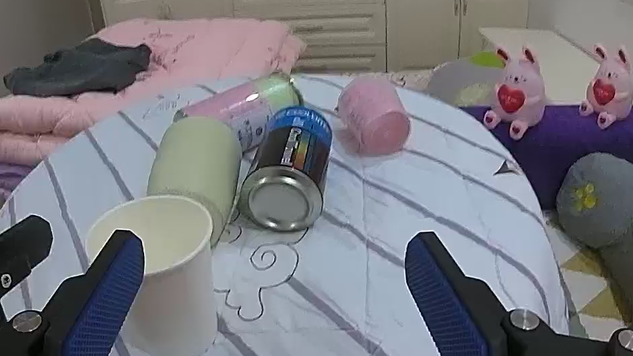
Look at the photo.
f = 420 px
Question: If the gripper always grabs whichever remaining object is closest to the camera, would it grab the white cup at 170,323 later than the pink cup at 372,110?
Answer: No

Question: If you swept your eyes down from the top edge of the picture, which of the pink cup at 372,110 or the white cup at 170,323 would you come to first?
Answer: The pink cup

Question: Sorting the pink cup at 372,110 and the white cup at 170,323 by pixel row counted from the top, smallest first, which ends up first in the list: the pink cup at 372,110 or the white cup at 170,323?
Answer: The pink cup

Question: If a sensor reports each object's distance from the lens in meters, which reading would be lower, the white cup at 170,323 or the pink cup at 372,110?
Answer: The white cup

